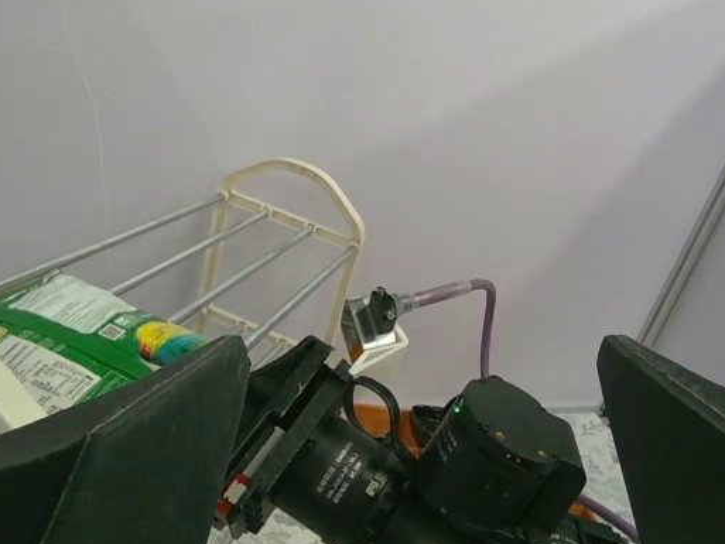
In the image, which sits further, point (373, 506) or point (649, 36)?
point (649, 36)

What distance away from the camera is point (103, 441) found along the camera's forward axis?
0.088 meters

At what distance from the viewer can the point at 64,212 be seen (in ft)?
2.501

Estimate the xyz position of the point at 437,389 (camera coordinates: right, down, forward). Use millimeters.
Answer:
(136, 208, 1074)

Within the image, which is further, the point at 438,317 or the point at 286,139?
the point at 438,317

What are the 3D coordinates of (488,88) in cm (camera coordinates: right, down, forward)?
(17.5, -25.5, 82.3)

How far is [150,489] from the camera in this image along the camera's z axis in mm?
101

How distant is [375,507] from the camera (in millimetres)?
310

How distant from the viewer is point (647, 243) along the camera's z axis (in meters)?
1.045

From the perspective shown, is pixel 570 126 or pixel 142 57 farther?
pixel 570 126

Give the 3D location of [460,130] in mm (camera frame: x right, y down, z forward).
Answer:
(139, -199, 843)

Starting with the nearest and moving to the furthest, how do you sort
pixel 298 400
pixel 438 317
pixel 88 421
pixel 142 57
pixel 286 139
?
1. pixel 88 421
2. pixel 298 400
3. pixel 142 57
4. pixel 286 139
5. pixel 438 317

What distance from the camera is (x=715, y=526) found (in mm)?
84

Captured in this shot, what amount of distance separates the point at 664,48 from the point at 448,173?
384mm

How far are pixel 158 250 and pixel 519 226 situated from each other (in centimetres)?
52.9

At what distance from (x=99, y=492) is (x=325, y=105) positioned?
2.401 feet

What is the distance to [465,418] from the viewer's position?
0.927 feet

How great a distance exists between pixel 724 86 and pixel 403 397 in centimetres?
74.9

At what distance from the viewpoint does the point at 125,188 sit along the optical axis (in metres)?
0.767

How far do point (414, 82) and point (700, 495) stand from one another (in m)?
0.759

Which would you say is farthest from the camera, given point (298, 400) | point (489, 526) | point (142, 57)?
point (142, 57)

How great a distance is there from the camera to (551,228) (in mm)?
970

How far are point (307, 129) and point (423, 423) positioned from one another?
17.98 inches
